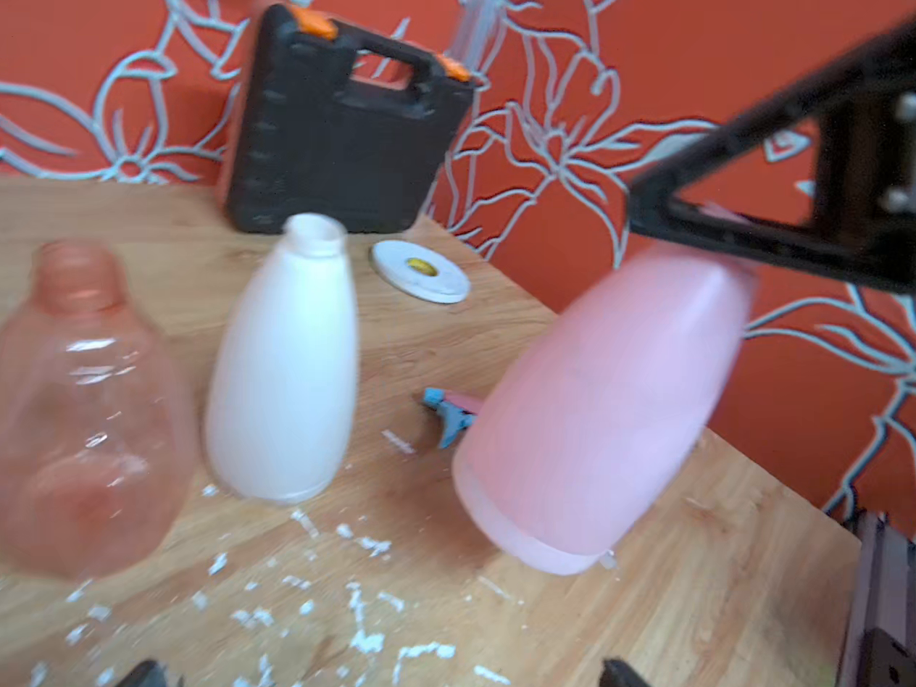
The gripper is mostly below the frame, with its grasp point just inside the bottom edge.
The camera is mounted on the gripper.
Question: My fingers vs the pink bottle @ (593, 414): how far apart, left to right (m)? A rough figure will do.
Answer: right by 0.08

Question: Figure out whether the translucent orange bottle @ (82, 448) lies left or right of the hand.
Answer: left

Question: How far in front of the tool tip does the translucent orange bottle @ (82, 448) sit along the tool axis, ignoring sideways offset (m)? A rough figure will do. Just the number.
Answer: 0.09

